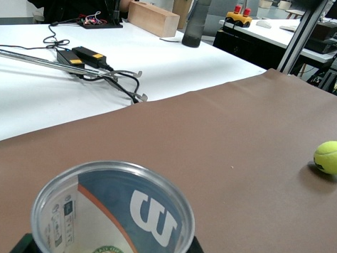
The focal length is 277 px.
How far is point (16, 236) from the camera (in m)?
0.336
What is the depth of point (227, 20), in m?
1.707
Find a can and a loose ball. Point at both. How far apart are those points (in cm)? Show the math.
Can: pixel (154, 220), depth ~ 17.6 cm
Loose ball: pixel (332, 157), depth ~ 53.4 cm
Difference across the image ~ 38.4 cm
Depth difference = 53.4 - 17.6 = 35.8 cm
Straight-line distance = sqrt(difference across the image**2 + depth difference**2) = sqrt(38.4**2 + 35.8**2) = 52.5 cm
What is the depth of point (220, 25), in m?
1.763
